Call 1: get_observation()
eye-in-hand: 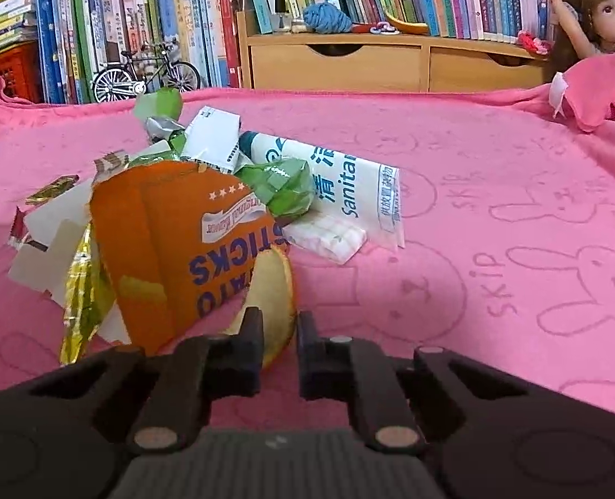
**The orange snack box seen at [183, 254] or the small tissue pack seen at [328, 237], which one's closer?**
the orange snack box

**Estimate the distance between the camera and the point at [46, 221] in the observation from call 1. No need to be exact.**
around 20 cm

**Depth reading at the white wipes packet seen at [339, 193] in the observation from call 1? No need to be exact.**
around 22 cm

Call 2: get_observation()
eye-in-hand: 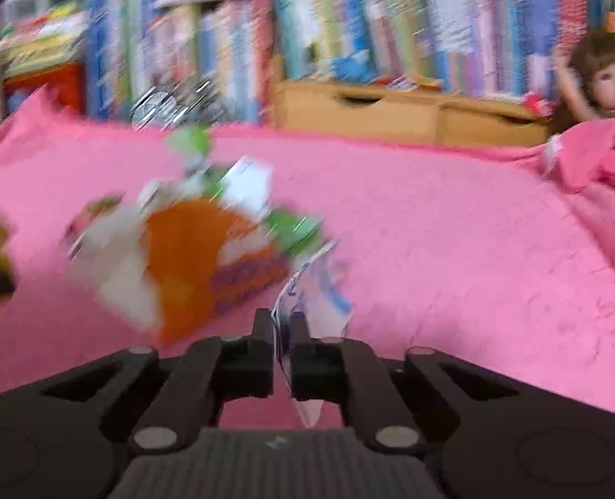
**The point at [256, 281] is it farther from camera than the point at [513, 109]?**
no

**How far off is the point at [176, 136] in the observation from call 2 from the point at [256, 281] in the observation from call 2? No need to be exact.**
around 21 cm

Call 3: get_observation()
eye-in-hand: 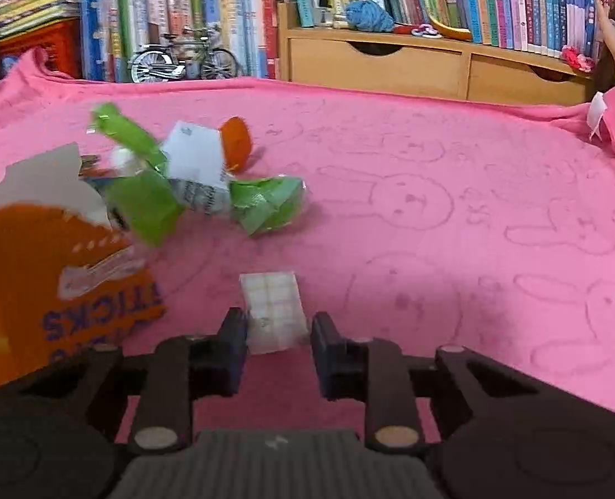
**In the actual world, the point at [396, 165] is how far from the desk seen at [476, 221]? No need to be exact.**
around 10 cm

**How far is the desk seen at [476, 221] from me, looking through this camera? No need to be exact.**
around 27 cm

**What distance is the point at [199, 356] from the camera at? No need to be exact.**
around 9 cm

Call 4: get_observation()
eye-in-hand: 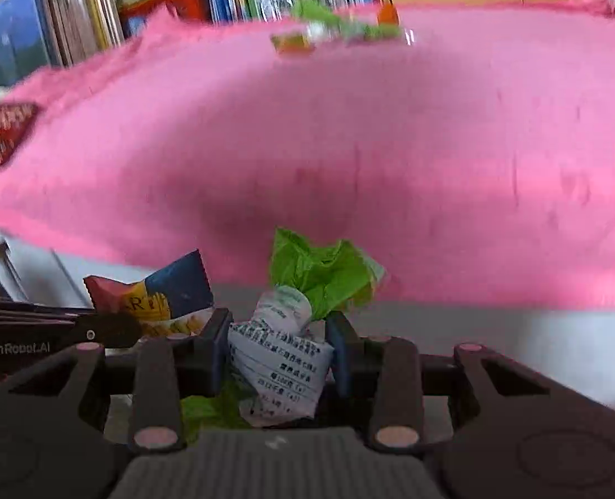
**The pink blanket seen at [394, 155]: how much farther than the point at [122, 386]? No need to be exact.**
around 13 cm

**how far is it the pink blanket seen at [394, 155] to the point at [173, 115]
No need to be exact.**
around 24 cm

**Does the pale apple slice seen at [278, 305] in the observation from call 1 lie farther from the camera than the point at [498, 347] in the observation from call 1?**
no

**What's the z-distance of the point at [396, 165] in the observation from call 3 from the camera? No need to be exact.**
around 33 cm

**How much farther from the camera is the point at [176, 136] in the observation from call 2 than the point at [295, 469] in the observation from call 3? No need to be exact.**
35 cm

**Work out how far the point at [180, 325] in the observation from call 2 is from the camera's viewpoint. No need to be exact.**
around 24 cm

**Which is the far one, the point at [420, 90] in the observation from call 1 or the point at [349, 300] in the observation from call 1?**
the point at [420, 90] in the observation from call 1

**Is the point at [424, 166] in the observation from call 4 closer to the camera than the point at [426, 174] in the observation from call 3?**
yes

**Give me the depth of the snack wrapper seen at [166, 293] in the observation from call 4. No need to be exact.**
around 22 cm

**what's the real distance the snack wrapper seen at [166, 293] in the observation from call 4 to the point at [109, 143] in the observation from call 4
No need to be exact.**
around 19 cm

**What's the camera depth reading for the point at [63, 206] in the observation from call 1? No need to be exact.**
around 21 cm

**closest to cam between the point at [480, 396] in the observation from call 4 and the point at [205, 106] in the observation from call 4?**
the point at [480, 396] in the observation from call 4

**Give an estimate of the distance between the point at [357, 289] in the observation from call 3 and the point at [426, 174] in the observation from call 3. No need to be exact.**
around 15 cm

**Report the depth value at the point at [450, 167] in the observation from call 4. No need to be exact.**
around 19 cm

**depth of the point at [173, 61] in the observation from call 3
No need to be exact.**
around 57 cm

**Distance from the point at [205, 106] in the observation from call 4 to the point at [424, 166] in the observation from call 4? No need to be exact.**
around 24 cm

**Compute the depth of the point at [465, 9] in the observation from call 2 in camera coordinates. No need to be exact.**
around 49 cm

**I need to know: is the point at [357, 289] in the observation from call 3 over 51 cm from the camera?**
no

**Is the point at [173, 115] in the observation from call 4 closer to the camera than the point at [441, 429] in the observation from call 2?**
no

